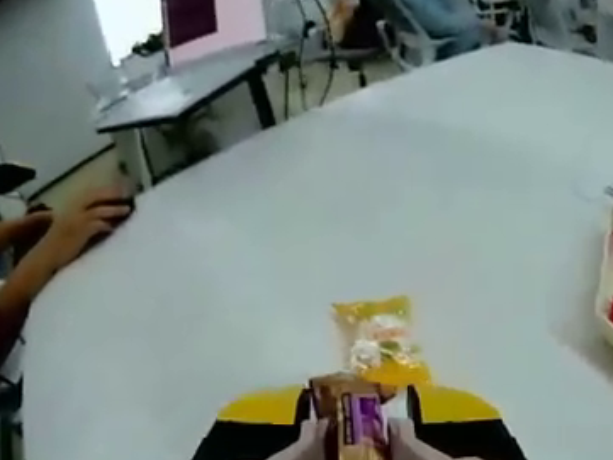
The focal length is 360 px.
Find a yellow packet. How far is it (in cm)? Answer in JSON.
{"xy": [381, 350], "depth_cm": 20.3}
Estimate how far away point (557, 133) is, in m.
0.404
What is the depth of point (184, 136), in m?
2.363
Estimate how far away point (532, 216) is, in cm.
29.2
